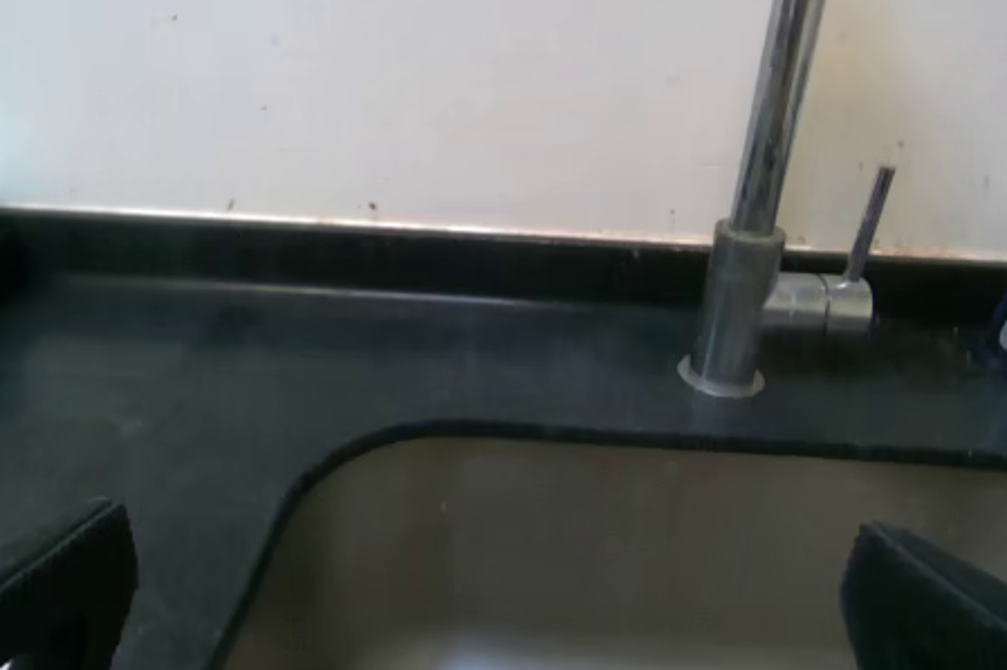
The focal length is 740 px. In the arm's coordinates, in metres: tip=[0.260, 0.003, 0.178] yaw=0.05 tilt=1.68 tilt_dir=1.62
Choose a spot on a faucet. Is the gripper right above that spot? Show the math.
Faucet: at (768, 180)
Where the gripper would land: below the picture
Error right in the picture: about 0.114 m
Error up in the picture: about 0.285 m
Picture right, in the arm's axes = (cos(yaw), sin(yaw)) = (cos(0.05), sin(0.05)) = (0.999, 0.050)
Picture up, in the arm's axes = (-sin(yaw), cos(yaw)) = (-0.050, 0.999)
Move = error right * picture right + error up * picture up = 0.114 * (0.999, 0.050) + 0.285 * (-0.050, 0.999) = (0.100, 0.290) m
Goal = tip + move = (0.260, 0.003) + (0.100, 0.290) = (0.360, 0.293) m
Distance to move = sqrt(0.100^2 + 0.290^2) = 0.307 m
Lined up (within 0.02 m)? 0.307 >= 0.02, so no
